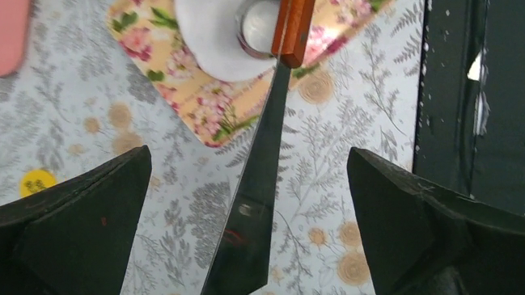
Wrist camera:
- If the yellow disc gets towed away from the middle of the image, which side goes first, right or left?
- left
- If the gripper moved right, as seen from its wrist camera, would that carry it toward the yellow disc?
- no
